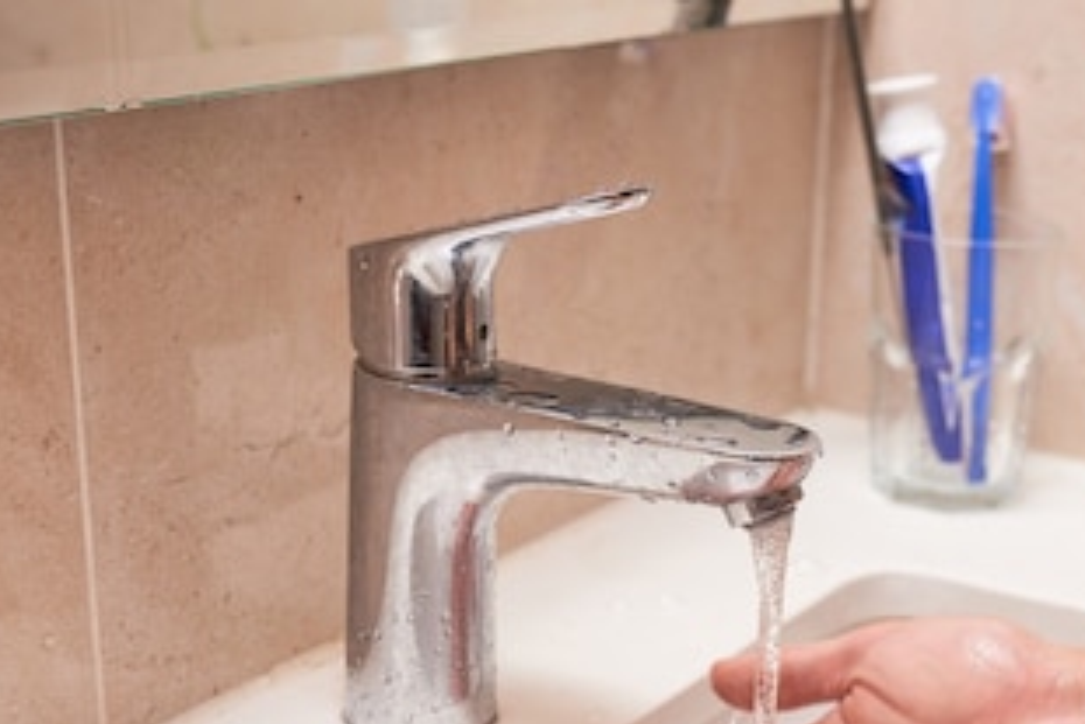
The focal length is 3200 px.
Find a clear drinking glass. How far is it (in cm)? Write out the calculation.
Position in the image: (957, 368)
Endpoints: (932, 501), (1002, 218)
Apparent size = √((1002 - 932)² + (501 - 218)²) = 292 px
True size ≈ 11.6 cm
Depth = focal length × true size / apparent size = 3200 × 11.6 / 292 = 127.1 cm
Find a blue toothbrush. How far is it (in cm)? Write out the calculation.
Position in the image: (981, 271)
Endpoints: (974, 480), (985, 78)
Apparent size = √((985 - 974)² + (480 - 78)²) = 402 px
True size ≈ 16.0 cm
Depth = focal length × true size / apparent size = 3200 × 16.0 / 402 = 127.4 cm
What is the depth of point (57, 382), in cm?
98.3
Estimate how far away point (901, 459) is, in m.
1.290
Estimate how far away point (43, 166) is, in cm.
96.2
